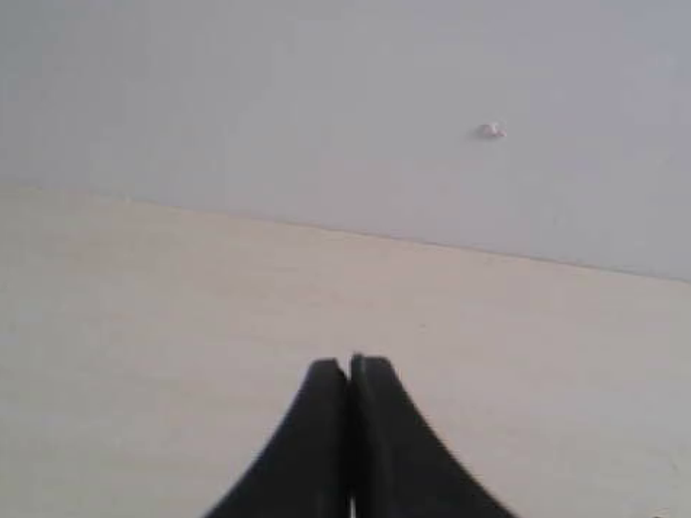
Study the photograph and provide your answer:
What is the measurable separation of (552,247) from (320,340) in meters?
0.320

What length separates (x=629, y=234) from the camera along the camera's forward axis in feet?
2.459

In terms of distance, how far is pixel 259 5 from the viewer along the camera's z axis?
642 millimetres

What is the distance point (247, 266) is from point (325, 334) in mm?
125

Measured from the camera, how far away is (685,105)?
0.681 meters

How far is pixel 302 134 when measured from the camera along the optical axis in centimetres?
70.2

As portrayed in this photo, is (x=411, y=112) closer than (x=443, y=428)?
No

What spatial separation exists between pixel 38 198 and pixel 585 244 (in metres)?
0.564

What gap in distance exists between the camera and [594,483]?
45.9cm

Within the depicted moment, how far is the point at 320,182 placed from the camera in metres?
0.726

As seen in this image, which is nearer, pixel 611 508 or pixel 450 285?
pixel 611 508

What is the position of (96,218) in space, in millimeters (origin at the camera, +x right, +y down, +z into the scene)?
(-242, -40, 696)

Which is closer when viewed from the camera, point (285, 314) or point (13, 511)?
point (13, 511)

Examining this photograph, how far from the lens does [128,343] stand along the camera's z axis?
1.700 feet

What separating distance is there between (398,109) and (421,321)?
0.214 metres

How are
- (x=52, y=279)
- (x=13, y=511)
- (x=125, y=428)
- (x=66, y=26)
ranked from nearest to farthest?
(x=13, y=511)
(x=125, y=428)
(x=52, y=279)
(x=66, y=26)

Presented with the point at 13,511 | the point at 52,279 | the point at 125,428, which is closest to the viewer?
the point at 13,511

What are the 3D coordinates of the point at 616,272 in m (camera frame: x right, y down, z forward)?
(0.287, 0.013, 0.766)

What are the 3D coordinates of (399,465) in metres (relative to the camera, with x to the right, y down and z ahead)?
(0.006, 0.024, 0.084)

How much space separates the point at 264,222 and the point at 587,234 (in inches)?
13.28

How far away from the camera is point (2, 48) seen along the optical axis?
0.665 m

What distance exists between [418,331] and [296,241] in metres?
0.179

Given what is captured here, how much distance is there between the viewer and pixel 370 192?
2.398ft
